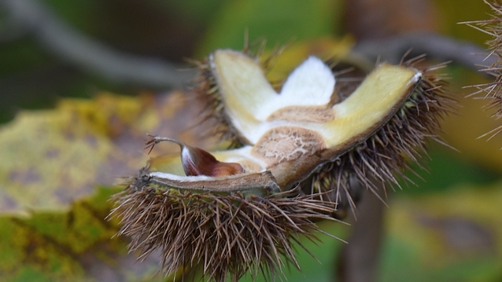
Could you estimate how far the spiny chestnut husk near (274, 165) is from the camera? (in m) Roughly is fine. -> Around 0.19 m
Measure how far the spiny chestnut husk near (274, 165) and the surface at (213, 233) are from each other. (in m) Roughly is fine. -> Around 0.02 m
How far away from the viewer does the surface at (330, 146) sit? (in m) Roughly is fine. -> Around 0.19 m
how far is the surface at (161, 240) from the surface at (76, 265) in real life
(in m) Roughly is fine. -> Around 0.06 m
Could you estimate how far the surface at (161, 240) is from the camera? (in m) Roughly is fine. -> Around 0.19 m
What depth would a depth sensor at the camera report for the surface at (213, 233)? (in m) Roughly is fine. -> Around 0.18 m
From where this photo was taken, how far away is the surface at (76, 265)? (in m) Roughly is fine. -> Around 0.23 m
